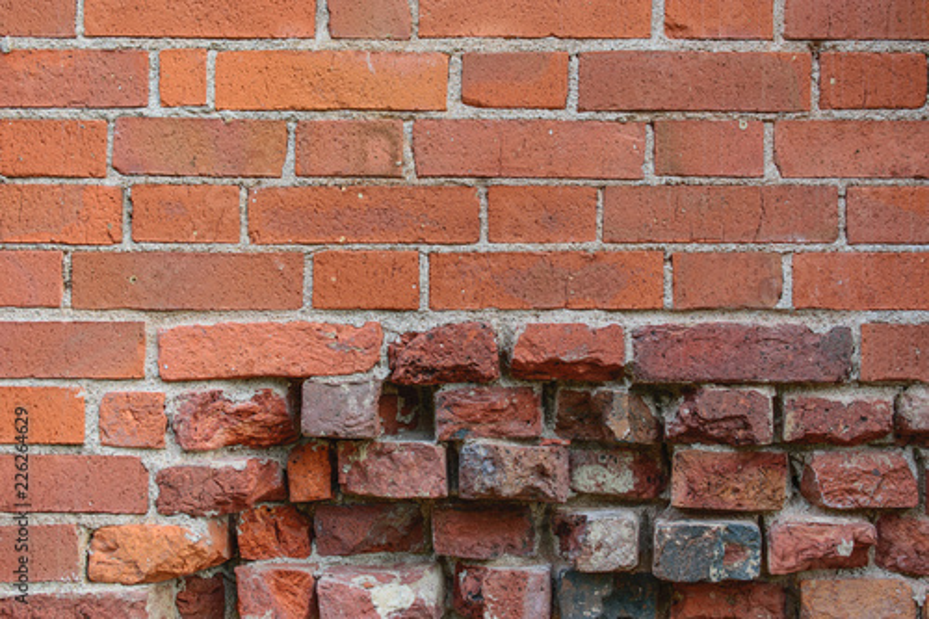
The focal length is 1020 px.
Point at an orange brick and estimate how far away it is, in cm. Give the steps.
Pixel: (545, 279)
Edge pixels: (430, 281), (662, 279)
Size in pixels = sqrt((662 - 430)**2 + (281 - 279)**2) = 232 px
Actual size ~ 21.6 cm
Depth = focal length * actual size / size in pixels = 1020 * 21.6 / 232 = 95.0 cm
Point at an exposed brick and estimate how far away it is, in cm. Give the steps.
Pixel: (719, 214)
Edge pixels: (604, 214), (837, 214)
Size in pixels = 837 - 604 = 233 px
Actual size ~ 21.6 cm
Depth = focal length * actual size / size in pixels = 1020 * 21.6 / 233 = 94.6 cm
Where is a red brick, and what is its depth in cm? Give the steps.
Pixel: (695, 80)
Edge pixels: (580, 80), (809, 82)
Size in pixels = sqrt((809 - 580)**2 + (82 - 80)**2) = 229 px
Actual size ~ 21.3 cm
Depth = focal length * actual size / size in pixels = 1020 * 21.3 / 229 = 94.9 cm
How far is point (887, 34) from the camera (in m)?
0.951
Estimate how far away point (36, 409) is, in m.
0.948
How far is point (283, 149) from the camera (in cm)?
95.6
